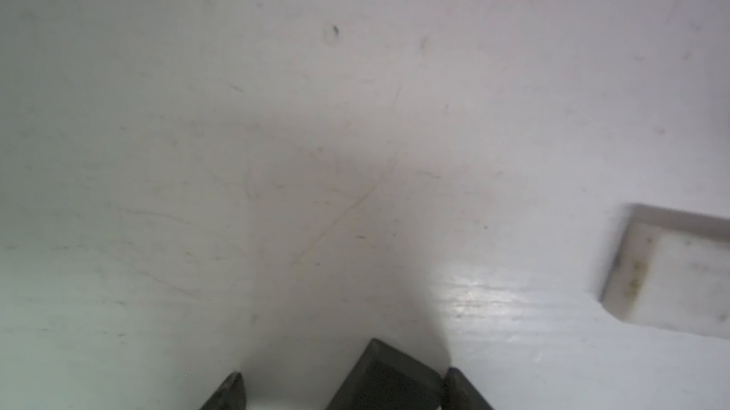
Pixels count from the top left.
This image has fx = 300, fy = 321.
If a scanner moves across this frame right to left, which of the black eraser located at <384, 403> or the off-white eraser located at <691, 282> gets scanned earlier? the off-white eraser
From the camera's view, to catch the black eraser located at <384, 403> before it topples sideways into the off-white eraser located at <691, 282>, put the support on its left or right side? right
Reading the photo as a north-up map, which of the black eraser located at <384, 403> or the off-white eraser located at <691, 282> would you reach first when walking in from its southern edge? the black eraser
